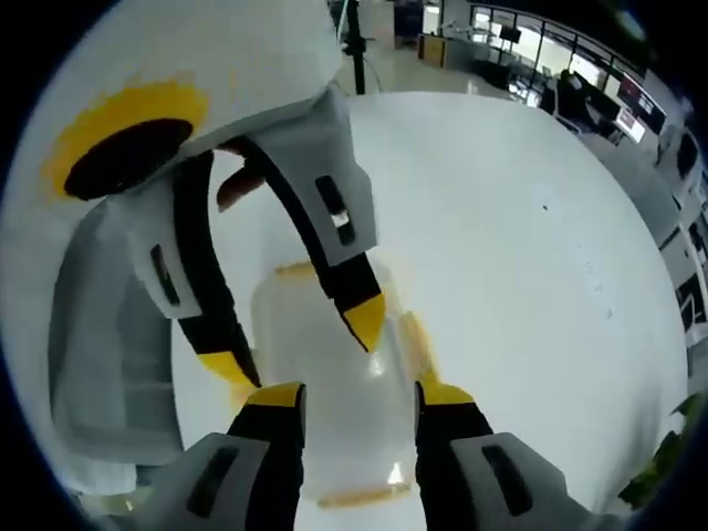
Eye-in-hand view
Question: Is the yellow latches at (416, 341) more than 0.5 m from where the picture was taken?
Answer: no

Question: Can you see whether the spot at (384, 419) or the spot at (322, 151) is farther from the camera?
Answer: the spot at (384, 419)

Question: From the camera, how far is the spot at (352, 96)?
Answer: 0.508 m

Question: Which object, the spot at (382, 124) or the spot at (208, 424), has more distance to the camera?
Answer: the spot at (382, 124)

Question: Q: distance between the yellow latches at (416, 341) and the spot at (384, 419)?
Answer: 0.083 m

